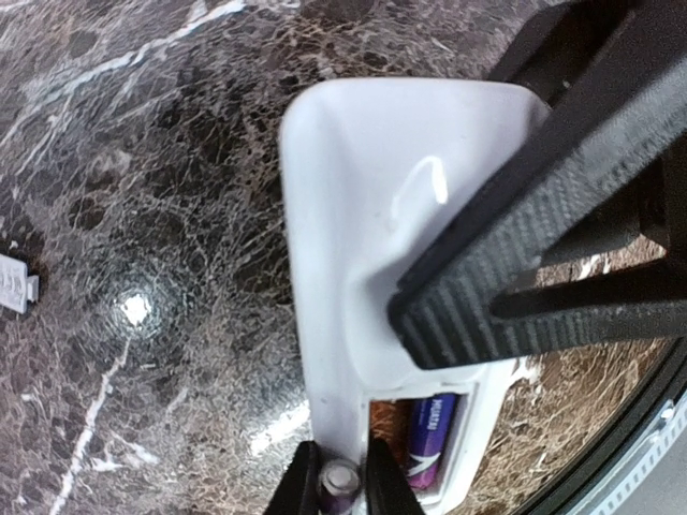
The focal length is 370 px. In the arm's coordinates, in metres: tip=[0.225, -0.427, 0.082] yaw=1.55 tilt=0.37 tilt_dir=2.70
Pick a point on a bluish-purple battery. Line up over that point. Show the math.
Bluish-purple battery: at (433, 413)
Spot straight below the gripper: (343, 454)
Error right in the image ≈ 0.019 m
Error up in the image ≈ 0.019 m
Image right, in the arm's axes = (cos(yaw), sin(yaw)) = (cos(1.55), sin(1.55)) = (0.021, 1.000)
Image up, in the arm's axes = (-sin(yaw), cos(yaw)) = (-1.000, 0.021)
Move = error right * image right + error up * image up = 0.019 * (0.021, 1.000) + 0.019 * (-1.000, 0.021) = (-0.019, 0.019) m
Target = tip + move = (0.225, -0.427) + (-0.019, 0.019) = (0.206, -0.408) m
Distance to move = sqrt((-0.019)^2 + 0.019^2) = 0.027 m
Lined up already (within 0.02 m)? 0.027 >= 0.02, so no
